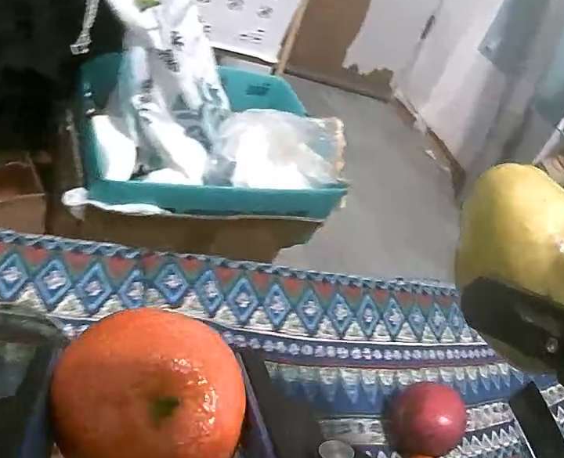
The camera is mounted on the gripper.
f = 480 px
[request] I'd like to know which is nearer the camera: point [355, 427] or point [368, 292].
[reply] Point [355, 427].
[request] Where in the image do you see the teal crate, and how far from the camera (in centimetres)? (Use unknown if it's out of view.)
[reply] [210, 193], 55.5 cm
